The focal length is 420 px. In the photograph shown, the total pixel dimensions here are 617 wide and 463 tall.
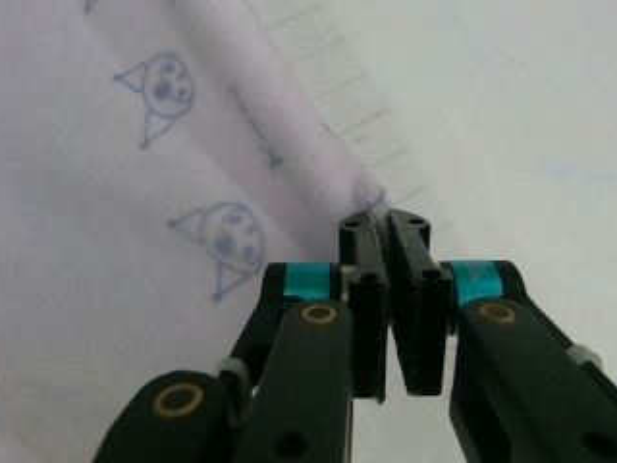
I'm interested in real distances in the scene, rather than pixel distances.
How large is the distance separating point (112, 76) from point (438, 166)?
0.138 m

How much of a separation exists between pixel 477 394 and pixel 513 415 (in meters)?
0.016

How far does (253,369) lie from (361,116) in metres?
0.135

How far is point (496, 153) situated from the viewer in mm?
186

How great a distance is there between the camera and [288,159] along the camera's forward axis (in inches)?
6.33

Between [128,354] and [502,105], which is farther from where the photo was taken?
[502,105]

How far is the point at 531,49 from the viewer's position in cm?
19.4

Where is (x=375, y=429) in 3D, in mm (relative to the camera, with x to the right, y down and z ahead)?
(27, 80, 167)

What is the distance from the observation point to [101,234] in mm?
164

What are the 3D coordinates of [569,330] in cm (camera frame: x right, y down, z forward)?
(11.7, 4.5, 17.9)

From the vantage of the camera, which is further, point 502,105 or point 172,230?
point 502,105

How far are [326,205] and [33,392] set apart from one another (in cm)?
12.2

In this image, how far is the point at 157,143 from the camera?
0.166 meters

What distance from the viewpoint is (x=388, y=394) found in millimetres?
170

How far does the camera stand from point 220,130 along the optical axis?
166 mm

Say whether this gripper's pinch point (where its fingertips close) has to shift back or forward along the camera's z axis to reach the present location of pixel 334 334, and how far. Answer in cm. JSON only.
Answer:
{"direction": "back", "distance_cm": 4.5}

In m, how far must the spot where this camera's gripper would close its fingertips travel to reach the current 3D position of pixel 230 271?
0.073

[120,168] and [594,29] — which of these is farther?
[594,29]

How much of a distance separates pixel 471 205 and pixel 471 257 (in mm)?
23

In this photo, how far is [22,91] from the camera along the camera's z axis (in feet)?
0.534

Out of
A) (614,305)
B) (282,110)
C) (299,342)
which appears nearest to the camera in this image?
(299,342)

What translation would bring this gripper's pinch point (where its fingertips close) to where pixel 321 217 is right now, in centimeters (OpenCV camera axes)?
(-1.2, -1.2, 5.0)

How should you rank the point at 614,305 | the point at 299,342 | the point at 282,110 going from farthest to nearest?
the point at 614,305, the point at 282,110, the point at 299,342

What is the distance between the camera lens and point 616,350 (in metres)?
0.178

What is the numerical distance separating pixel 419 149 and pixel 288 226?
6.9cm

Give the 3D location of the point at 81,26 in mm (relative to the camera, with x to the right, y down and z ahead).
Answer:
(-87, -79, 167)

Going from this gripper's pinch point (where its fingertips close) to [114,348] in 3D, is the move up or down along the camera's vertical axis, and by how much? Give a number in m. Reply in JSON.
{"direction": "down", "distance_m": 0.037}
